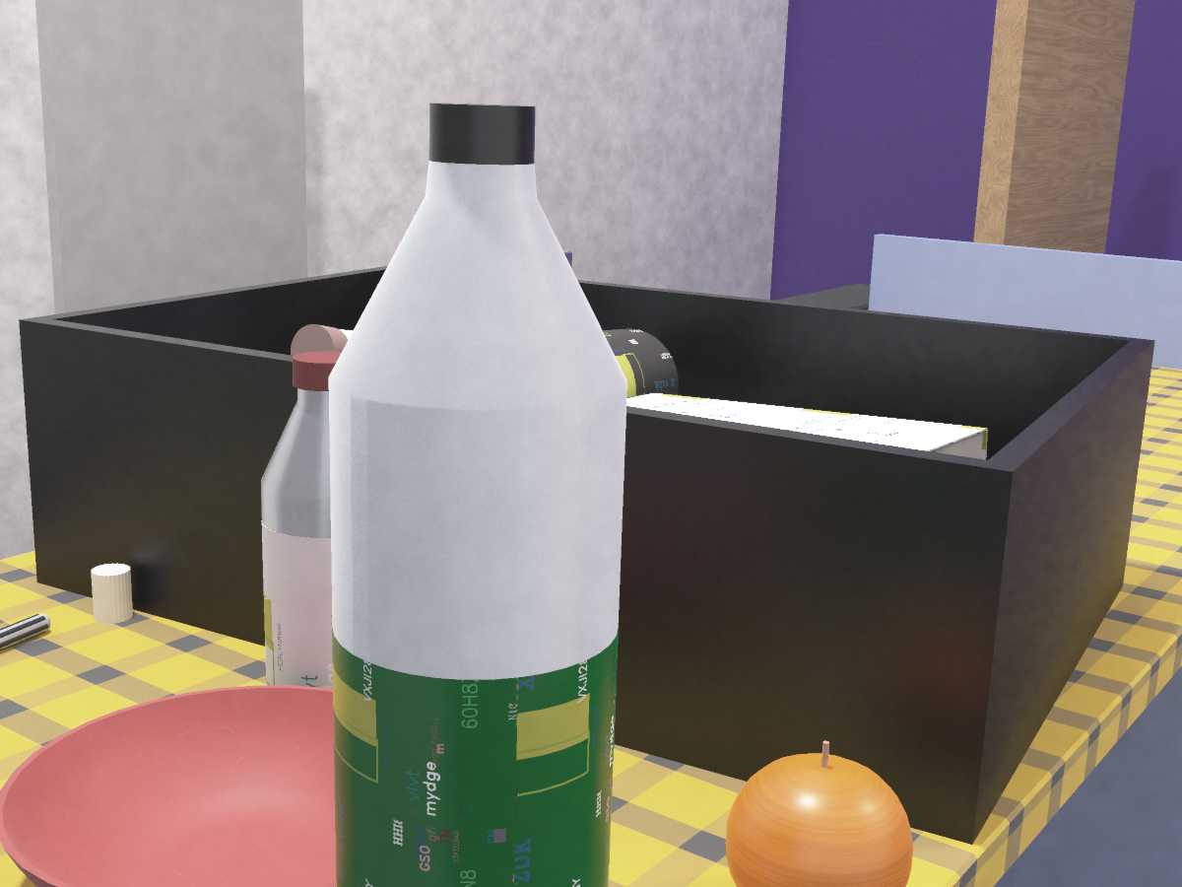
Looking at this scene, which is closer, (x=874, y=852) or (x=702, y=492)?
(x=874, y=852)

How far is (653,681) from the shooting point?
26.70 inches

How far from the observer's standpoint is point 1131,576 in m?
0.974

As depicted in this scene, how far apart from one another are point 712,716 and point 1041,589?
6.70 inches

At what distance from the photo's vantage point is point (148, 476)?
2.704ft

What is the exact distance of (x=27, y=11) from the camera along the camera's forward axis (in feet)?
9.640

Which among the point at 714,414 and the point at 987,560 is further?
the point at 714,414

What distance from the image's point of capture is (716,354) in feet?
3.457

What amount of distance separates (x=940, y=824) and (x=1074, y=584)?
7.91 inches

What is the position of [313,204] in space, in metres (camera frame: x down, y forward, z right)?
(-0.604, 3.525, -0.701)

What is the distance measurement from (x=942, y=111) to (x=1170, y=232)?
81.7 centimetres

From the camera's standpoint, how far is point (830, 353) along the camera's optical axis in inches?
39.72

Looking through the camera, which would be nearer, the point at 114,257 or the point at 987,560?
the point at 987,560

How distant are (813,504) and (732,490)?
0.039 m

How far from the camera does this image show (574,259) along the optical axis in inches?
165.63

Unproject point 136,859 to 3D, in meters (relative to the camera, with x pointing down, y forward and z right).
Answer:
(0.171, 0.572, -0.186)

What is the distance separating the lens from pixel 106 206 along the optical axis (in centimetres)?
251.8
